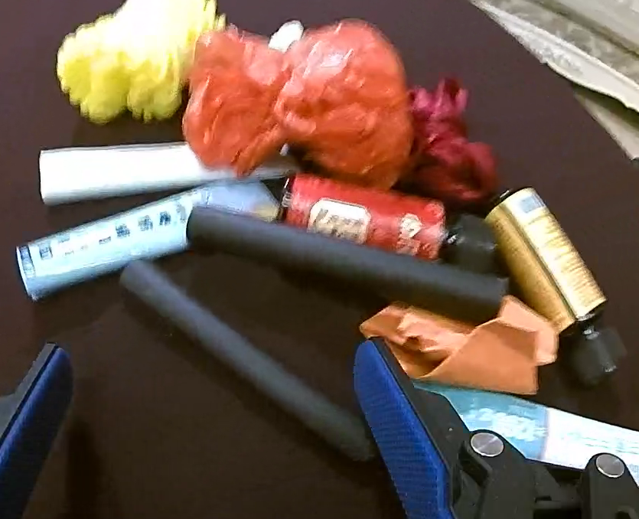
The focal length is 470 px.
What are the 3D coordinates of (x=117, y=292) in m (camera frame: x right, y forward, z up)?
(-0.061, 0.133, -0.011)

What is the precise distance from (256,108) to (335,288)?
62 mm

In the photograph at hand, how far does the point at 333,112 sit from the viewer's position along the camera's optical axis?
0.448 ft

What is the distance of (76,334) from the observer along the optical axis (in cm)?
12.3

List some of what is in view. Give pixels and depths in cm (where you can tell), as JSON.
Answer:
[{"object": "red plastic bag", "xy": [306, 99], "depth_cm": 13.6}, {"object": "dark red wrapper", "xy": [448, 149], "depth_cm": 15.0}, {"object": "yellow foam net", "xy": [134, 61]}, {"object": "gold bottle", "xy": [547, 264], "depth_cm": 13.9}, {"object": "red can", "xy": [363, 214], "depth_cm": 13.7}]

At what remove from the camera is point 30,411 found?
7.6 centimetres

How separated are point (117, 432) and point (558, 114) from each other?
0.26 metres

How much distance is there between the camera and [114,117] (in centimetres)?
18.0

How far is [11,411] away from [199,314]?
2.39 inches

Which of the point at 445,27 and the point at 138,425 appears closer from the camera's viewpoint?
the point at 138,425

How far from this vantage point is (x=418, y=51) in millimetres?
244

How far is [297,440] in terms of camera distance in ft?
0.39

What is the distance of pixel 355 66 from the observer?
135mm

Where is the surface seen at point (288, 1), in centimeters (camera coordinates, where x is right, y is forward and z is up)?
(-1.3, 26.4, 16.1)

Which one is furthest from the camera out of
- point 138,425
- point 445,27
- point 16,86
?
point 445,27

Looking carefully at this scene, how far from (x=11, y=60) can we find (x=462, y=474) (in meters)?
0.28

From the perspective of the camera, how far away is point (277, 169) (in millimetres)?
163

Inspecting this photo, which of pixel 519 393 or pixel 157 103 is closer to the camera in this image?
pixel 519 393
